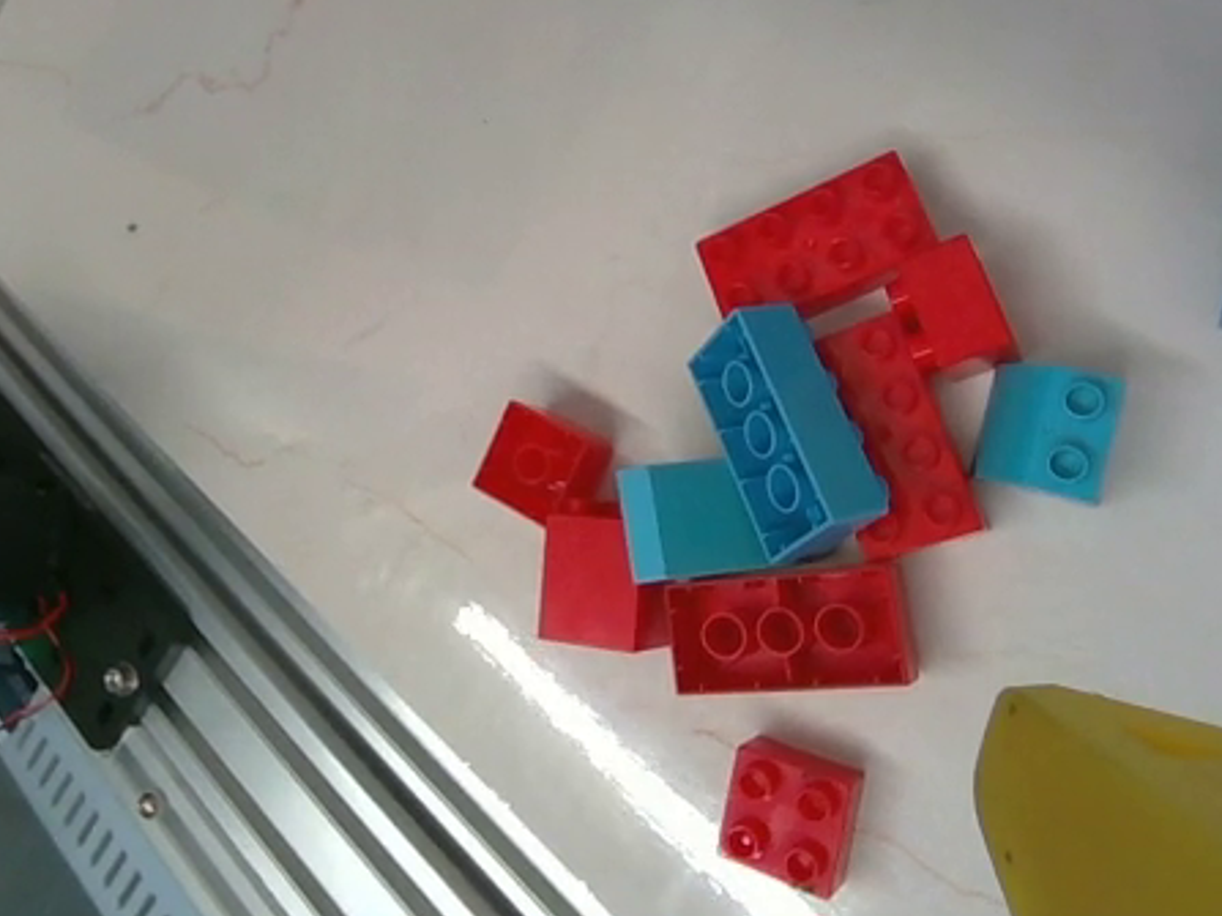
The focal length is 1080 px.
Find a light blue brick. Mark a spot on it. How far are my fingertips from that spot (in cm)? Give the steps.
Where the fingertips would meet: at (469, 728), depth ~ 9.4 cm
Light blue brick: at (796, 455), depth ~ 28.7 cm
Ahead = object depth - fingertip depth = 28.7 - 9.4 = 19.3 cm
Right of the fingertips ~ 9.0 cm
Down from the fingertips ~ -0.4 cm
Straight-line distance = sqrt(ahead**2 + right**2 + down**2) = sqrt(19.3**2 + 9.0**2 + (-0.4)**2) = 21.3 cm
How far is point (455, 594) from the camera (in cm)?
37.6
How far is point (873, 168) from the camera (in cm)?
30.6
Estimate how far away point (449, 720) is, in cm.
37.0
